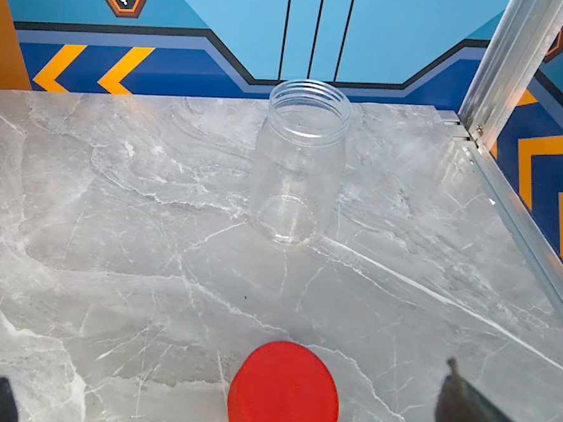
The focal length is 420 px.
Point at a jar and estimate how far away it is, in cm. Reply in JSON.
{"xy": [299, 142], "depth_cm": 30.7}
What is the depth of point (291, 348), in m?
0.288
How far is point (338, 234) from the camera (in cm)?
39.5
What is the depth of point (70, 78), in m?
0.544
